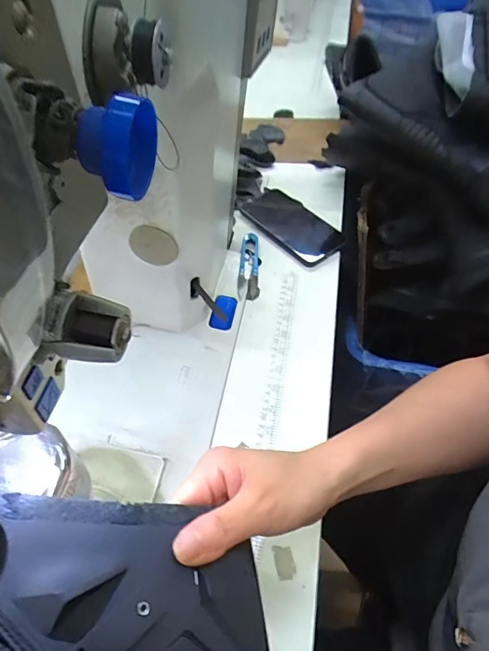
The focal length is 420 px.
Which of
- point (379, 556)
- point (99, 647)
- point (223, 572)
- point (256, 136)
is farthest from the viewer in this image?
point (256, 136)

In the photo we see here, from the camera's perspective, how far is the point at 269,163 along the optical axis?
2.384 feet

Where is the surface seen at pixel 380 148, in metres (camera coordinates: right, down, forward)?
(0.189, -0.246, 0.587)

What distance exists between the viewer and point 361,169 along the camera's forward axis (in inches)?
26.59

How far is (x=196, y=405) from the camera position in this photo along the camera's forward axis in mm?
453

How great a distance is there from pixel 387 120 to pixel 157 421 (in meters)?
0.476

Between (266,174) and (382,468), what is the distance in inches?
21.61

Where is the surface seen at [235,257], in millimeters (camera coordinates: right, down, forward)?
(-13, -95, 590)

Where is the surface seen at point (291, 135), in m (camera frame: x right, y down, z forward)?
(0.088, -0.352, 0.786)

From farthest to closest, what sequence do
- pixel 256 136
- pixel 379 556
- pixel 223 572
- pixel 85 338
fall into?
pixel 256 136 → pixel 379 556 → pixel 223 572 → pixel 85 338

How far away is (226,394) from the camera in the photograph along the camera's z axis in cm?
46.1

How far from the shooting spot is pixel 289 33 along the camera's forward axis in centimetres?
116.8

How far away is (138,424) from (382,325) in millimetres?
437

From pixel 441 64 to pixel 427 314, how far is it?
15.96 inches

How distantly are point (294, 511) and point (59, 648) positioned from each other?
13.3 centimetres

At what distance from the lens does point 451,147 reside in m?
0.487

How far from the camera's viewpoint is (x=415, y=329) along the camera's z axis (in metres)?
0.683

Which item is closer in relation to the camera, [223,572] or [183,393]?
[223,572]

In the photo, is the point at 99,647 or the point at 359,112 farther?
the point at 359,112

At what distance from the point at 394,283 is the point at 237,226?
0.253 meters

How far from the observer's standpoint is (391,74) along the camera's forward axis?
0.637 meters

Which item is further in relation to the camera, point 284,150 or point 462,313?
point 284,150

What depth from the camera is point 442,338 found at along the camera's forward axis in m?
0.680
